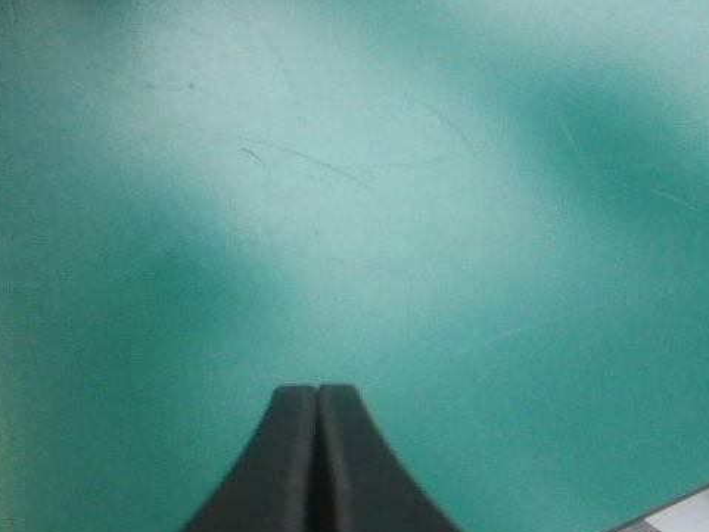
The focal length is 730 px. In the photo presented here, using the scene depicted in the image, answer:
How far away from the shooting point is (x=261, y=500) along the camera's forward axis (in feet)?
0.27

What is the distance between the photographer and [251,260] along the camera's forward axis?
0.874 feet

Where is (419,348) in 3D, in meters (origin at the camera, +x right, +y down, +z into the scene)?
(0.025, 0.032, 0.286)

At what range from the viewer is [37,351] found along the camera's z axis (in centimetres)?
24.9

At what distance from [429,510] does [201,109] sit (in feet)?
0.67

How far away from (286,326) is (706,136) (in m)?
0.19

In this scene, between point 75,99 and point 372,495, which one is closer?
point 372,495

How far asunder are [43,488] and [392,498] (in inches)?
8.33

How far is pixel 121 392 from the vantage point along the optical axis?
25.8cm

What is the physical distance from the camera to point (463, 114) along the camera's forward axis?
28.3 centimetres

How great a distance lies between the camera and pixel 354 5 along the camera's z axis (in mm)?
269

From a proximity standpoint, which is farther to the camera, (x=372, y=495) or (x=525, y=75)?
(x=525, y=75)

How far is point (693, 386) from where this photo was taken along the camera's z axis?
1.046 feet

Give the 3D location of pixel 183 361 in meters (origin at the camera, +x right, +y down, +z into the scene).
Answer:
(-0.062, 0.035, 0.263)

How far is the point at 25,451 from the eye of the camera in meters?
0.25

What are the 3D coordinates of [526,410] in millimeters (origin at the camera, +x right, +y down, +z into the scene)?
(69, 58, 300)

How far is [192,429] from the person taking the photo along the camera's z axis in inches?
10.47

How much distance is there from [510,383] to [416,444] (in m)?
0.04

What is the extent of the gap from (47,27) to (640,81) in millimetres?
227
